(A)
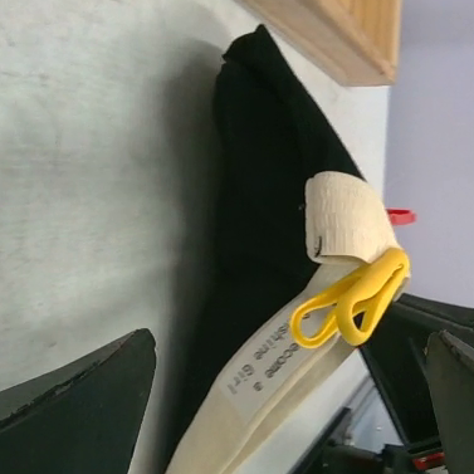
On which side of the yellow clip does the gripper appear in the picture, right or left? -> left
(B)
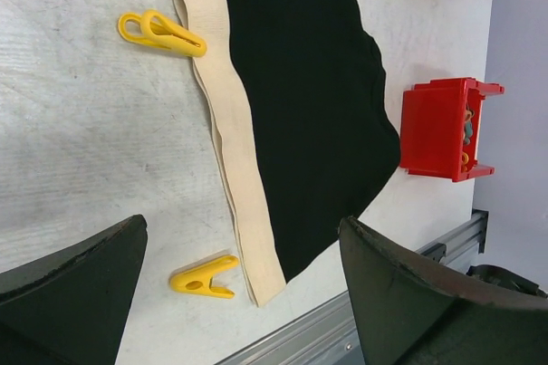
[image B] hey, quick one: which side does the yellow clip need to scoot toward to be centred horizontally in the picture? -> right
